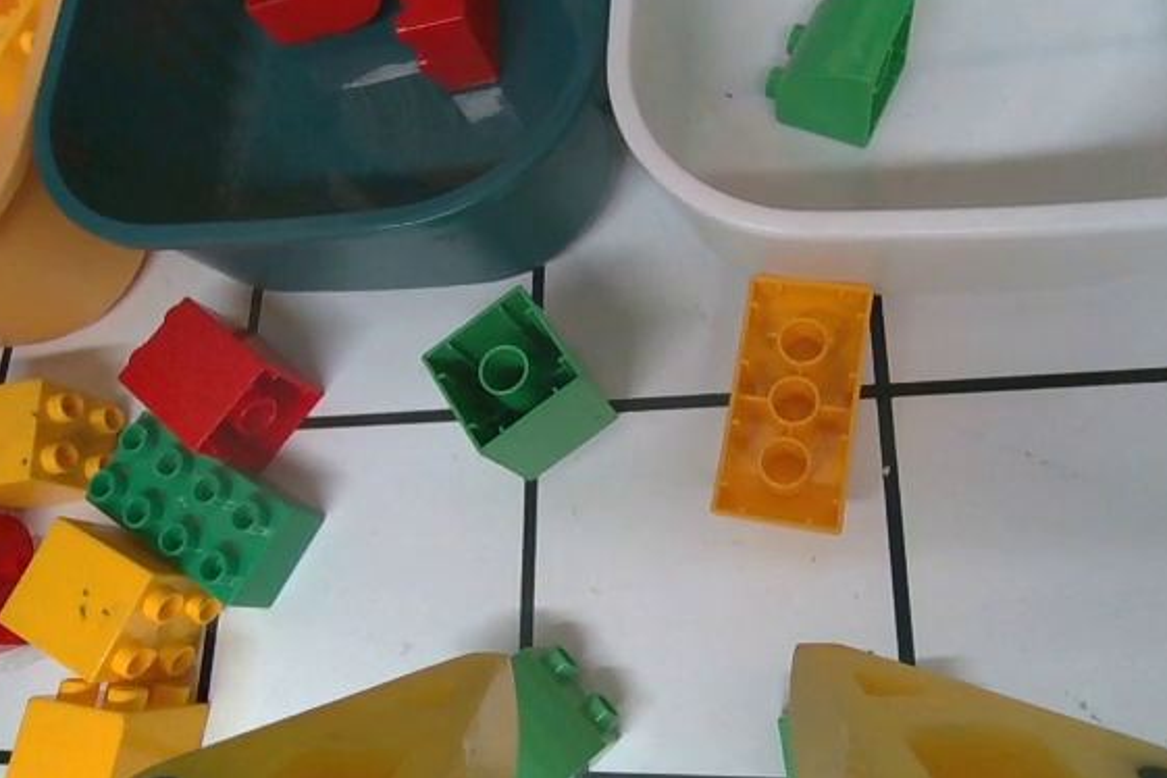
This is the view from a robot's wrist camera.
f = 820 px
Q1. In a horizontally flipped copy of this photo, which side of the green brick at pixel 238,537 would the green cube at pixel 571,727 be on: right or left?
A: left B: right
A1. A

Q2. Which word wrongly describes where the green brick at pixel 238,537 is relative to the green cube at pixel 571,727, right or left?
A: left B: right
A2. B

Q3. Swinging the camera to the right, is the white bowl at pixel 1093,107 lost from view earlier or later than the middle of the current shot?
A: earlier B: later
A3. B

